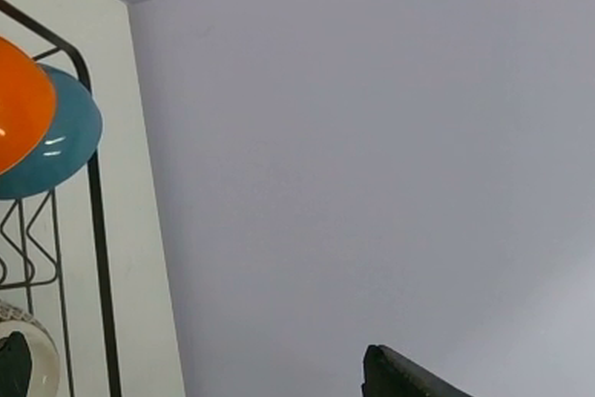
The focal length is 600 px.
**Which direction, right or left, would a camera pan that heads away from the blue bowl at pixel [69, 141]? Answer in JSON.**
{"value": "right"}

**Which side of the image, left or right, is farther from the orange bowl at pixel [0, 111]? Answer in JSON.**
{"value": "right"}

